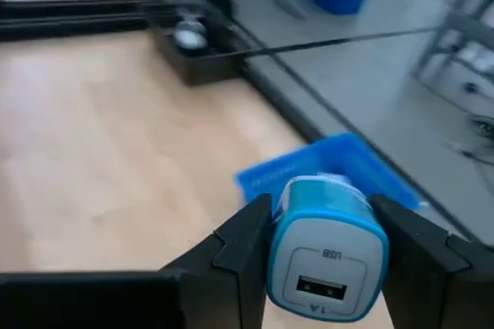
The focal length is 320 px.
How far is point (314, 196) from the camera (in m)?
0.09
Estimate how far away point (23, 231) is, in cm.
26.0
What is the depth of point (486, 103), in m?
2.61
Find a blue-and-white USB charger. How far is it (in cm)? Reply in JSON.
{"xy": [330, 245], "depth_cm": 7.7}
